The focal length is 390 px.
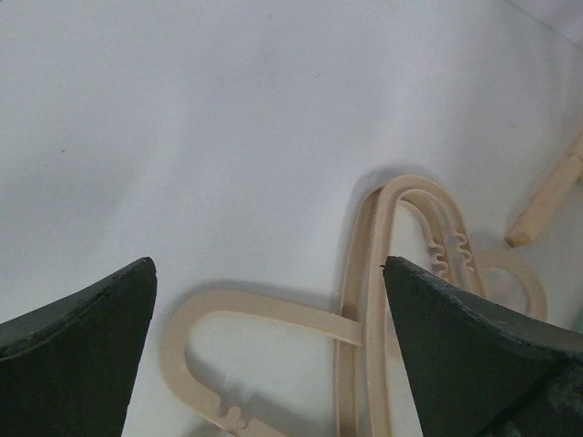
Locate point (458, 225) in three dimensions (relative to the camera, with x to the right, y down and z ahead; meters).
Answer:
(0.148, 0.006, 0.352)

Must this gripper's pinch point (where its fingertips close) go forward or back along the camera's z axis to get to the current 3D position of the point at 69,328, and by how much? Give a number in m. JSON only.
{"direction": "back", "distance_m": 0.065}

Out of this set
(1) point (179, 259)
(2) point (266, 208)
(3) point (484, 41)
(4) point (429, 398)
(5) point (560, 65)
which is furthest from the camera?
(5) point (560, 65)

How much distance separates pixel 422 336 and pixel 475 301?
21mm

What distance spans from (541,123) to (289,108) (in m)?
0.292

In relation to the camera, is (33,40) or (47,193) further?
(33,40)

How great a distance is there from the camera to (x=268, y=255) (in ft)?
0.959

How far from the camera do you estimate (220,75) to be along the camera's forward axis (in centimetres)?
32.9

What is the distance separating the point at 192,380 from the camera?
247 millimetres

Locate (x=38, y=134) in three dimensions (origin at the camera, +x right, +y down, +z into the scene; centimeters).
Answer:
(-17.9, -6.0, 26.8)

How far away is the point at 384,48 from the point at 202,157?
226 mm

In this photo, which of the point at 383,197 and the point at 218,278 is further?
the point at 383,197

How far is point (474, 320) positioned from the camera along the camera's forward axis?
8.7cm

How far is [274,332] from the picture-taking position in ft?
0.908

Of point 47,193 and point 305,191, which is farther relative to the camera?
point 305,191

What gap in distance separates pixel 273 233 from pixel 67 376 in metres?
0.220

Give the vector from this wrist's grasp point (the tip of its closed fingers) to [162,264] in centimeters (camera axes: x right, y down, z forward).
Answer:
(-8.1, 1.3, 11.8)

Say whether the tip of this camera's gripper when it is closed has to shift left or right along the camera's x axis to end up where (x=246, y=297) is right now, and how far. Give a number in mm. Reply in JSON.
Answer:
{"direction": "left", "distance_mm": 24}

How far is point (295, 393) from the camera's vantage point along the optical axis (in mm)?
268

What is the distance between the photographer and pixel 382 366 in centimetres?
28.4

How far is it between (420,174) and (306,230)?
0.128 metres

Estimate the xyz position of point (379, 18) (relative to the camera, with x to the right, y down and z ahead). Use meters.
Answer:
(0.091, -0.207, 0.408)

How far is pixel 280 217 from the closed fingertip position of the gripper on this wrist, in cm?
15.7

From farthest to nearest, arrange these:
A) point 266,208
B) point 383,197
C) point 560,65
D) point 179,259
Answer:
1. point 560,65
2. point 383,197
3. point 266,208
4. point 179,259

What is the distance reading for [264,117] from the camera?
1.079 ft

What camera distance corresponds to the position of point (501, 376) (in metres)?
0.076

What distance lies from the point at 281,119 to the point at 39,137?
184 mm
